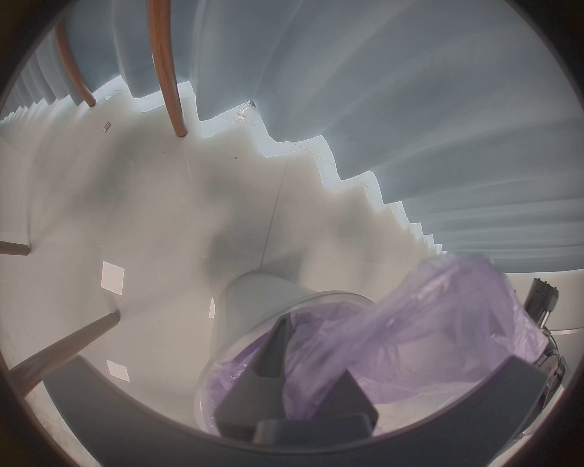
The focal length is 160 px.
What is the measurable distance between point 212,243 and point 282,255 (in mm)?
159

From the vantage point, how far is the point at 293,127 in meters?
0.289

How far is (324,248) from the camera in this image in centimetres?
42.3

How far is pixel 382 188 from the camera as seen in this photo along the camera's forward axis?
489mm

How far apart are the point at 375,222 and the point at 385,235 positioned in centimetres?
9.4

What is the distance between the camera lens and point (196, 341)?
27.1 cm

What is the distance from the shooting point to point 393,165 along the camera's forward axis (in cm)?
41.4

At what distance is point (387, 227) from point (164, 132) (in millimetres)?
781

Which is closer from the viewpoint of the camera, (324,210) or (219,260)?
(219,260)

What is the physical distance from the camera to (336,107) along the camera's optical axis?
0.256m

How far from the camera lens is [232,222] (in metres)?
0.322

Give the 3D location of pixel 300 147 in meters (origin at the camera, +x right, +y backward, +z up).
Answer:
(0.025, -0.403, 0.241)

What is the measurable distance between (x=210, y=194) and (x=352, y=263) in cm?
43.5

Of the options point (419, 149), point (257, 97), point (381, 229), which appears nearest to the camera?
point (419, 149)

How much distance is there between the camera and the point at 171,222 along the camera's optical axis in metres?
0.267

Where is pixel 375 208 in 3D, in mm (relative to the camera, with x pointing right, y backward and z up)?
(309, -540, 96)

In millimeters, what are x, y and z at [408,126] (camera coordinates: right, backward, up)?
(220, -219, 203)

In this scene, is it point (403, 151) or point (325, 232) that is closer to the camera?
point (403, 151)

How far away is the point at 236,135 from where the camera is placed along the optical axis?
1.078ft

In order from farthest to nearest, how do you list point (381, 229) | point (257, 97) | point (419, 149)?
1. point (381, 229)
2. point (257, 97)
3. point (419, 149)

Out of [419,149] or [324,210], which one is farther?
[324,210]

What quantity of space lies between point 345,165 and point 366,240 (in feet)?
0.870

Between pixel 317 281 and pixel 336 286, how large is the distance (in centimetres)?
7.7
